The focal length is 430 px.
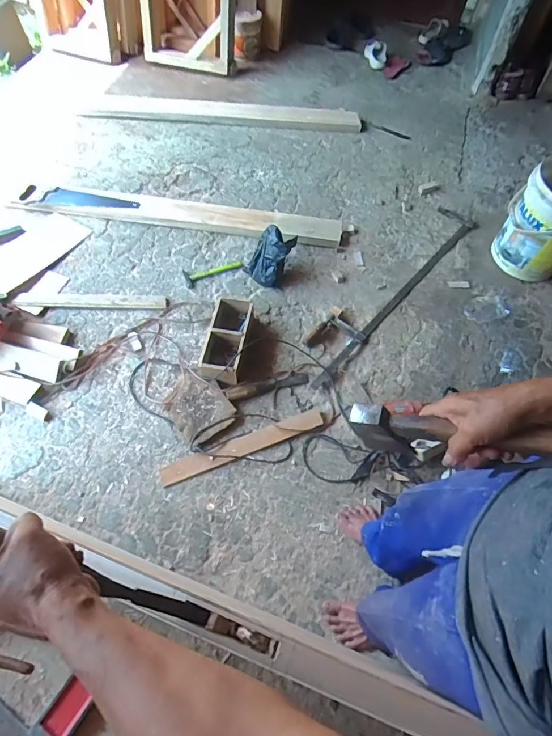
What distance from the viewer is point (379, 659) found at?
105.8 cm

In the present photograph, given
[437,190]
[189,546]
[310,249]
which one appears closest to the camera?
[189,546]

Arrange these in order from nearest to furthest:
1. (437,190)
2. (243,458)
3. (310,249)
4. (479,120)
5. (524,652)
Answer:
(524,652) < (243,458) < (310,249) < (437,190) < (479,120)

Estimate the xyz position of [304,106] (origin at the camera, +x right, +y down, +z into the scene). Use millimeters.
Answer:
(143, -1328, 2198)

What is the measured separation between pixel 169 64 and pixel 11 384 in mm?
1939

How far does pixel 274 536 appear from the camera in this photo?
1.23 meters

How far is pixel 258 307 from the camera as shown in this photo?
161.8cm

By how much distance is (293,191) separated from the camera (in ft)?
6.35

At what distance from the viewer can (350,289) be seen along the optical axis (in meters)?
1.66

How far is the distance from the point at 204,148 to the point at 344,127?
0.69 m

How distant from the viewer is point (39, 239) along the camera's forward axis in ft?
5.73

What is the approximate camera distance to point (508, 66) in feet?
7.23

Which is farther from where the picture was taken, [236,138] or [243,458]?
[236,138]

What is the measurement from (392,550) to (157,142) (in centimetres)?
201.7

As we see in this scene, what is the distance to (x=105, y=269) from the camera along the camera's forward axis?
168.5 cm

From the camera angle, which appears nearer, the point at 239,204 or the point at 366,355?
the point at 366,355

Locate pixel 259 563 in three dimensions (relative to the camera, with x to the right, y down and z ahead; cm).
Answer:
(-4.5, 54.3, 119.7)

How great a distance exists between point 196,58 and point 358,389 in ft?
6.80

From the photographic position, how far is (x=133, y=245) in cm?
174.0

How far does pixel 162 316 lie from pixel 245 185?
769 mm

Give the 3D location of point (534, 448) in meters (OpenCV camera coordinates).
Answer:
(0.281, 0.087, 0.470)

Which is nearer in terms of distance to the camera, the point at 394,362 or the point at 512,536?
the point at 512,536

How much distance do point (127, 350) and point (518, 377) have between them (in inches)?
53.65
